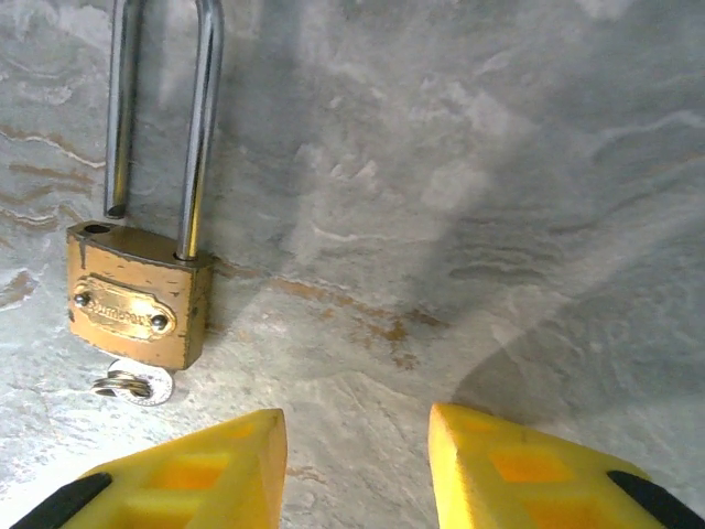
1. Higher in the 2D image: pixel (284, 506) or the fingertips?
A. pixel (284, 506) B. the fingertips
B. the fingertips
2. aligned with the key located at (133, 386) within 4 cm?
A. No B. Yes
A. No
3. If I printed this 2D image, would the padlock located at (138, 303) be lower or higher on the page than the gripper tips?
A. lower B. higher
B. higher
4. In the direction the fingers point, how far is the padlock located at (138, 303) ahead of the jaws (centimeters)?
0.7 cm.
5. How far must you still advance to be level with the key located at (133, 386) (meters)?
0.018 m.
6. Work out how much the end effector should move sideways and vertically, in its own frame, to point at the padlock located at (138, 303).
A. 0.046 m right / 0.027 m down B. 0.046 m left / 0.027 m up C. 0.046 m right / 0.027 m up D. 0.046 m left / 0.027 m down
B. 0.046 m left / 0.027 m up
